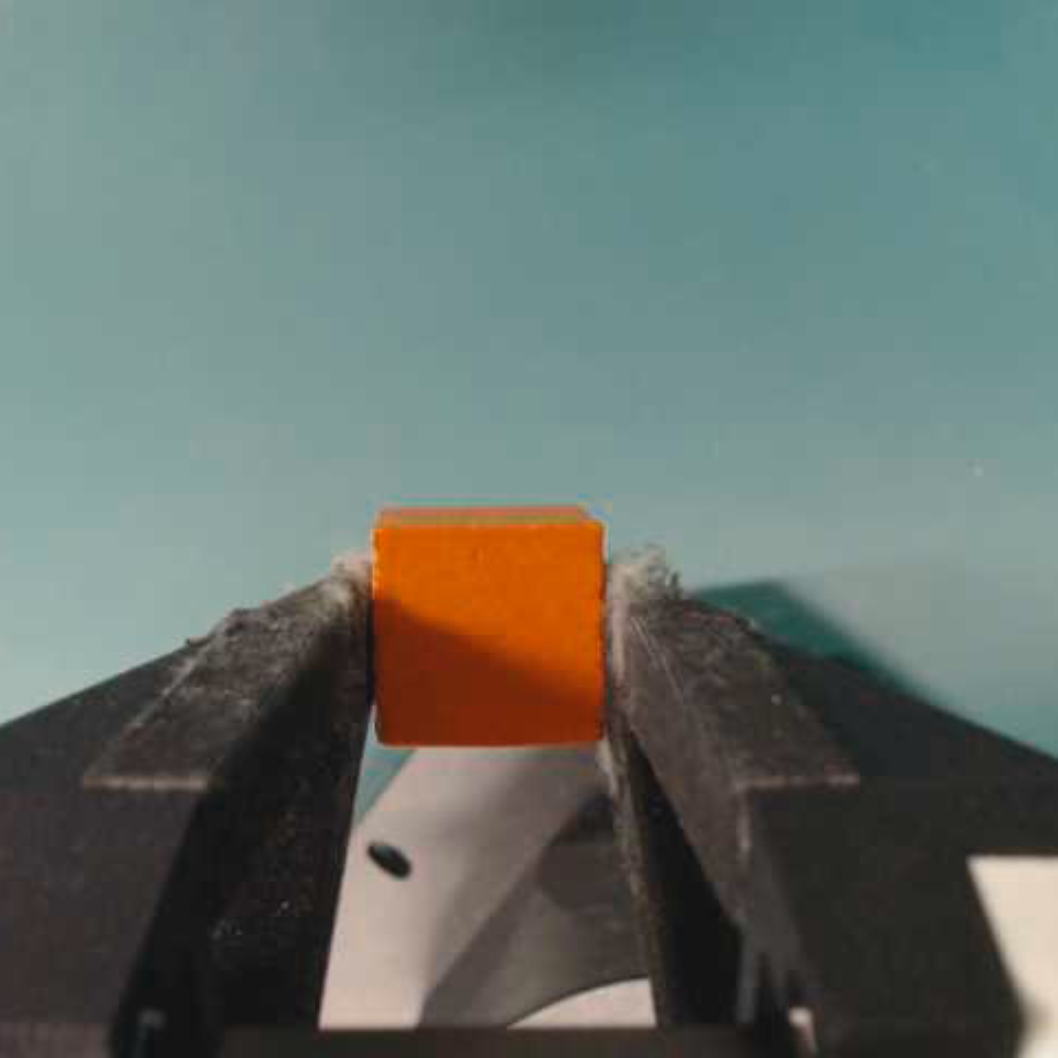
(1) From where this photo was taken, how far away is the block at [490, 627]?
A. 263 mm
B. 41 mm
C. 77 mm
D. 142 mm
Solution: D
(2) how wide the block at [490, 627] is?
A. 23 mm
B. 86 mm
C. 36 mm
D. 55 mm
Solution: A
